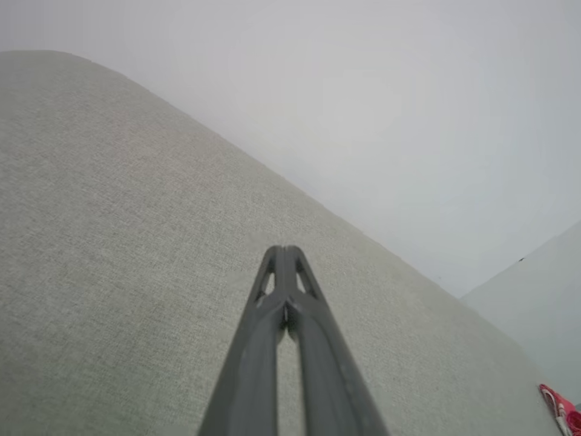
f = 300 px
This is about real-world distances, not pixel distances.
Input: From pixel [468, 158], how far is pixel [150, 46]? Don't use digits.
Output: Sixty-seven centimetres
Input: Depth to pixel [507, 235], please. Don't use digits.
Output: Seventy-two centimetres
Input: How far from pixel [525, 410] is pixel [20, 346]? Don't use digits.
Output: Fifty-five centimetres
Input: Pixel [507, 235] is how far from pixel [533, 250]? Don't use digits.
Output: Ten centimetres
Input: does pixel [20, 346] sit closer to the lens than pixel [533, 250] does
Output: Yes
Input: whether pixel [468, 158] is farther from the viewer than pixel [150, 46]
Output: Yes
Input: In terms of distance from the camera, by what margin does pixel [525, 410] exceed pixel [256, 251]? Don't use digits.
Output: Eleven centimetres
